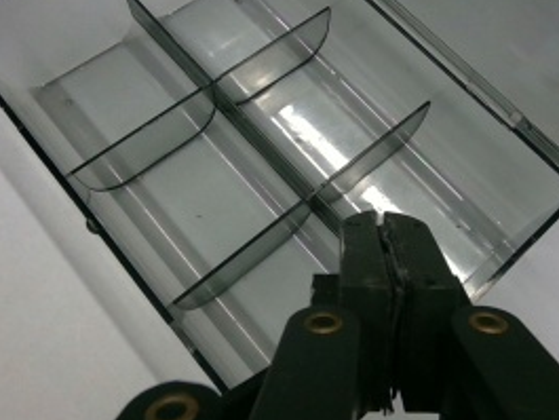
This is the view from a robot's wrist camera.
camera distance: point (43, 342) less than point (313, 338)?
No
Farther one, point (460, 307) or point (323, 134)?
Point (323, 134)
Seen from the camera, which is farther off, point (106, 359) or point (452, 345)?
Point (106, 359)
